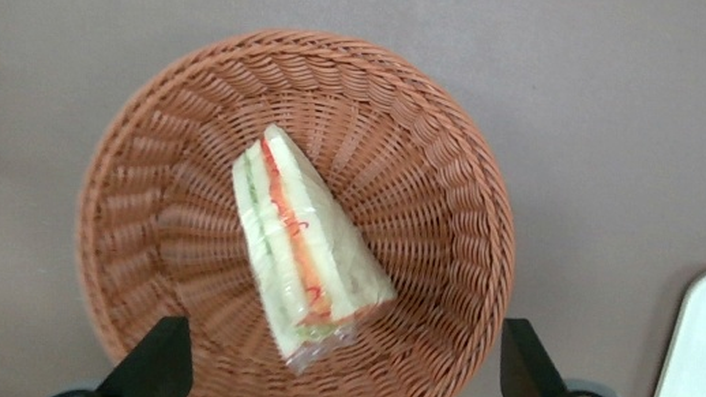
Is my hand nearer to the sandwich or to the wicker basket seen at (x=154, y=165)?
It's the sandwich.

